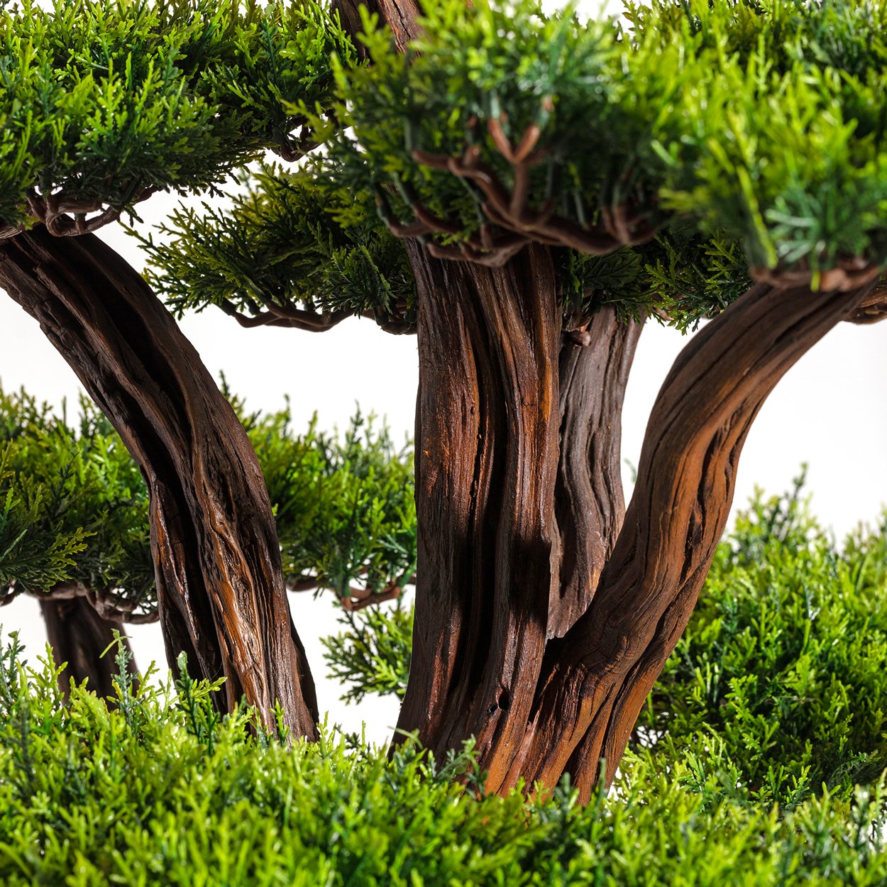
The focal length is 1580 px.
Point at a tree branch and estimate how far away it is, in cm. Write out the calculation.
Location: (669, 529)
Edges: (548, 784), (783, 291)
Span in the image = √((783 − 548)² + (784 − 291)²) = 546 px
True span ≈ 20.0 cm
Depth = focal length × true span / span in the image = 1580 × 20.0 / 546 = 57.9 cm
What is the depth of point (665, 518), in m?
0.568
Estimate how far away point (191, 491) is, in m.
0.639
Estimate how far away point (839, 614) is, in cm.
77.3
